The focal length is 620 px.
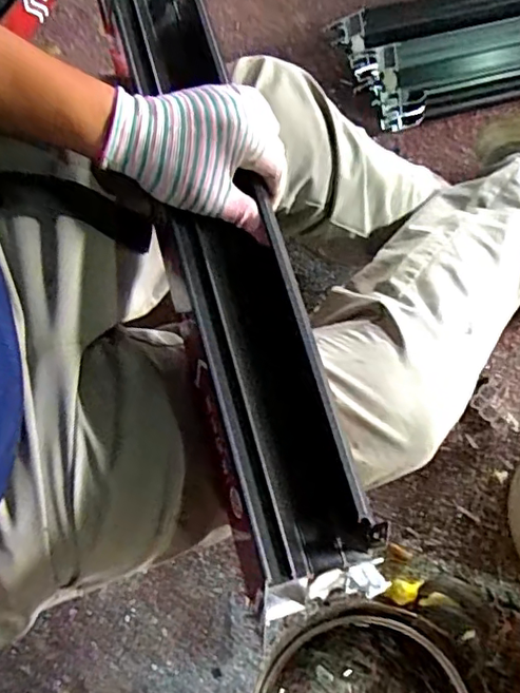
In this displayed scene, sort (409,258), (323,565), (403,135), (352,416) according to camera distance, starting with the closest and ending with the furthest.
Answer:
(323,565)
(352,416)
(409,258)
(403,135)

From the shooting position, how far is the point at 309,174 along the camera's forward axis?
613mm

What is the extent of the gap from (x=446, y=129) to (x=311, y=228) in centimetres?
37.9

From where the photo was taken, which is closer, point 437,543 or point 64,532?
point 64,532

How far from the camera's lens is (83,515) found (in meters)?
0.448

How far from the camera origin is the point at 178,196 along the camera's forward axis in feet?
1.532

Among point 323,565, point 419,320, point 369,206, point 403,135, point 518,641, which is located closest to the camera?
point 323,565

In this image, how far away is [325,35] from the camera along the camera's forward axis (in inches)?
37.53

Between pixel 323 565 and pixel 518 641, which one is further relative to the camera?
pixel 518 641

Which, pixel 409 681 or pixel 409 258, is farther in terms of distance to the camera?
pixel 409 681

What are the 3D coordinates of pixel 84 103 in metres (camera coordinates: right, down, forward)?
(-0.125, -0.174, 0.437)

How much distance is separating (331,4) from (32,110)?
67.2cm

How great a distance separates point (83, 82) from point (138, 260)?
15.5cm

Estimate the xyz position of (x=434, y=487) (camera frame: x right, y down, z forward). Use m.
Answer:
(0.232, 0.188, 0.840)

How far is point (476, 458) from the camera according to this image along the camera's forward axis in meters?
0.843

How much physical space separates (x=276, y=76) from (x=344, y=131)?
0.326ft

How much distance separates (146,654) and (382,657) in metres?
0.296

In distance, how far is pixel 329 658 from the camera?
2.511 ft

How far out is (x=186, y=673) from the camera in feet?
2.635

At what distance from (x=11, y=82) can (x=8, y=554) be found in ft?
1.080

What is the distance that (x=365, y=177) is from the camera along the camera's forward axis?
2.149ft

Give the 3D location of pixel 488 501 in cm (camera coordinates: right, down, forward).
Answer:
(30.4, 20.5, 83.6)

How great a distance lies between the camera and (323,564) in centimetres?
42.5
